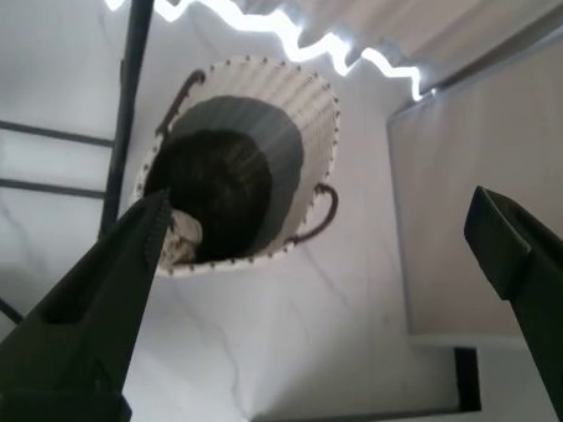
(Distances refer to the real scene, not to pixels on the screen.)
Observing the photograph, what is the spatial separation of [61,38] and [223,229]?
0.656 metres

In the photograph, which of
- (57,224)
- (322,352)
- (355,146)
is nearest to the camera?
(57,224)

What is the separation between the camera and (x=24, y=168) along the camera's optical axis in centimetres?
95.6

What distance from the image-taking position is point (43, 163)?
97.5cm

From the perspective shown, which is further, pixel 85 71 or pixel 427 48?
pixel 427 48

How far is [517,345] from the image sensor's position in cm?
101.5

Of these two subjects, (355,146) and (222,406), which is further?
(355,146)

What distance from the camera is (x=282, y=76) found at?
2.702 ft

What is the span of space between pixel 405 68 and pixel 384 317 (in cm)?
93.3

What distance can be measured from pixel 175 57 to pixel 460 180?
93.6 cm

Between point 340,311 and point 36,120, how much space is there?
97.3 centimetres

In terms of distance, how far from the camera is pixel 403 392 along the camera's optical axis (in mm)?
1250

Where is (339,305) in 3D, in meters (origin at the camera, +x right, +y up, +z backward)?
(0.179, -0.288, -1.221)

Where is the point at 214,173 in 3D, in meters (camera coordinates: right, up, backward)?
(-0.186, 0.104, -1.131)

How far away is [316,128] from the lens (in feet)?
2.912

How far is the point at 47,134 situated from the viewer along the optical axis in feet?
3.248

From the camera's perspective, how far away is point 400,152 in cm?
143.5

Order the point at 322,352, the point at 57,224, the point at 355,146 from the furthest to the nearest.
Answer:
1. the point at 355,146
2. the point at 322,352
3. the point at 57,224

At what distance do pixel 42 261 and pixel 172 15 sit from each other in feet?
2.567

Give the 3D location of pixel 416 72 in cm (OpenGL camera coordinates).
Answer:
(52.2, 53.5, -152.8)

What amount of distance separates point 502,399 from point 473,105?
90.1 cm

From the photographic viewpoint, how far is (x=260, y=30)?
1.310m

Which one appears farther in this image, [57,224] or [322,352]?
[322,352]
